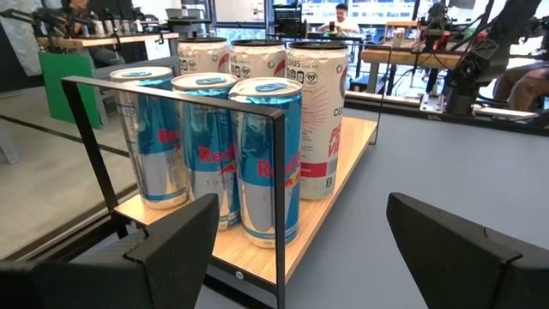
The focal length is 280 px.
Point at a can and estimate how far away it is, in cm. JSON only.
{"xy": [317, 58], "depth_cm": 23.5}
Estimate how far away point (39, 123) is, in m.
3.28
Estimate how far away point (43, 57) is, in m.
3.13
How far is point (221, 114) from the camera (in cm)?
21.0
